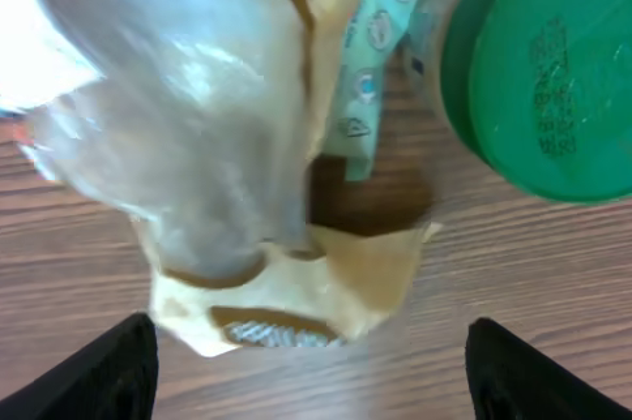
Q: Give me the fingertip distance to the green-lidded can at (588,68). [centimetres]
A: 8.4
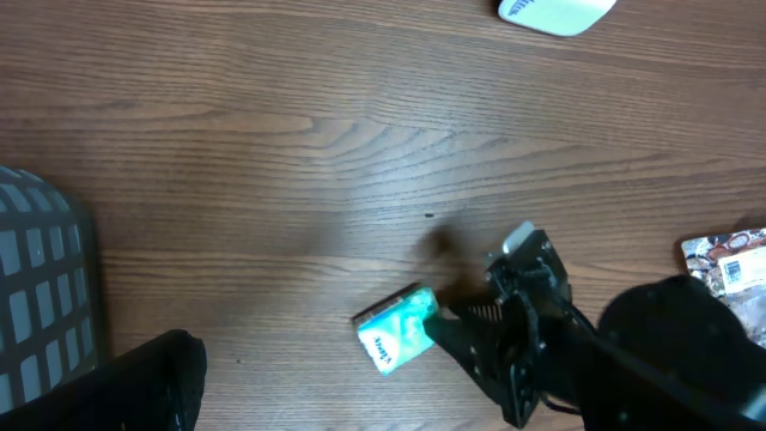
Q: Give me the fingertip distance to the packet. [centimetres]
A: 25.5
